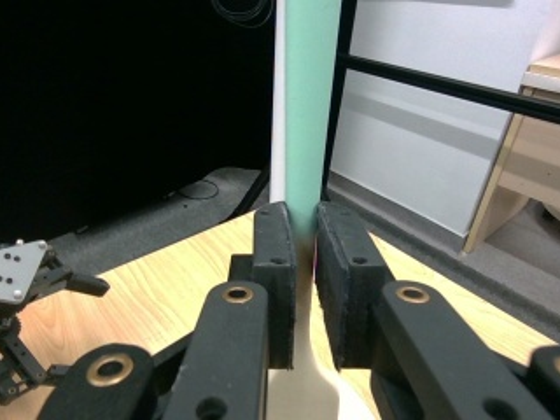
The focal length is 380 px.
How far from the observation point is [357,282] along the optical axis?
2.99 inches

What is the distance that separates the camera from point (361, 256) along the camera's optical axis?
7.8cm

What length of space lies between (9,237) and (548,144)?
185.6 centimetres

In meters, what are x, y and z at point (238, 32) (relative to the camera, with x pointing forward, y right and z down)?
(1.595, -0.174, -0.750)

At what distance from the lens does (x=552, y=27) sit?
3.800 feet

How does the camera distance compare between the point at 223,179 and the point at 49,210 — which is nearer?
the point at 49,210

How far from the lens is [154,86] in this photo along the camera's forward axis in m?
1.453

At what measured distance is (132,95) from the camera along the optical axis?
1405 millimetres

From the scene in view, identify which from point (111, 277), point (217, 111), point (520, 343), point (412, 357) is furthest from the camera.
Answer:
point (217, 111)

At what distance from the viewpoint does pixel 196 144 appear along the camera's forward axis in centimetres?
172.5

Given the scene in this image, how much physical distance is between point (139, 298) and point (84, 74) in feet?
3.467

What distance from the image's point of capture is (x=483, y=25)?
1219 millimetres

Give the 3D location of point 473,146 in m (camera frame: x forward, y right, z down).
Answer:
(1.377, 0.692, -0.229)

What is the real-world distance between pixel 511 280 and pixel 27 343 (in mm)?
1537

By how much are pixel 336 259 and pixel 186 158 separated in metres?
1.712

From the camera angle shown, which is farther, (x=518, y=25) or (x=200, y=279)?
(x=518, y=25)

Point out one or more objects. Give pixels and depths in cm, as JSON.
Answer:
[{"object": "strip", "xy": [310, 105], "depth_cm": 8.6}]

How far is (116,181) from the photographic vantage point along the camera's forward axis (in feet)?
5.001
